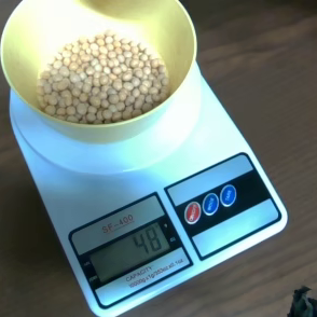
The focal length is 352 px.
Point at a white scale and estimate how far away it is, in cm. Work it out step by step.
Pixel: (49, 183)
Opposite edges: (47, 212), (231, 119)
Size in pixels = √((231 − 47)² + (212 − 119)²) = 206 px
True size ≈ 15.1 cm
Distance from the camera = focal length × true size / size in pixels = 352 × 15.1 / 206 = 25.8 cm
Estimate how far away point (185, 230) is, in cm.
23.9
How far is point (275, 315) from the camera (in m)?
0.237
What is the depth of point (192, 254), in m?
0.235
